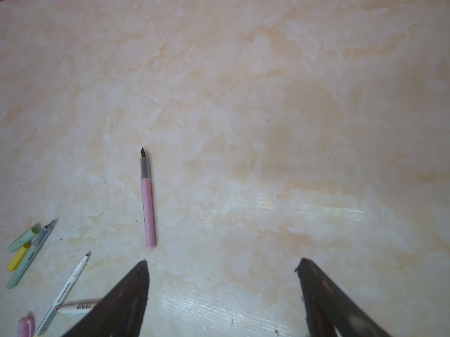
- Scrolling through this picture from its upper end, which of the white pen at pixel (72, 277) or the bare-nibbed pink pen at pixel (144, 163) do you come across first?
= the bare-nibbed pink pen
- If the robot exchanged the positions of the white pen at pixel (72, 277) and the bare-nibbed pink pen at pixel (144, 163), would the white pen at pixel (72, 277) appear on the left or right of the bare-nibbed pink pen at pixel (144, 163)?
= right
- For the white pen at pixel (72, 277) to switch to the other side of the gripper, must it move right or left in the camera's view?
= right
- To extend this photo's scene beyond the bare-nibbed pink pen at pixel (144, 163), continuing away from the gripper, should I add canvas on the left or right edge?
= left
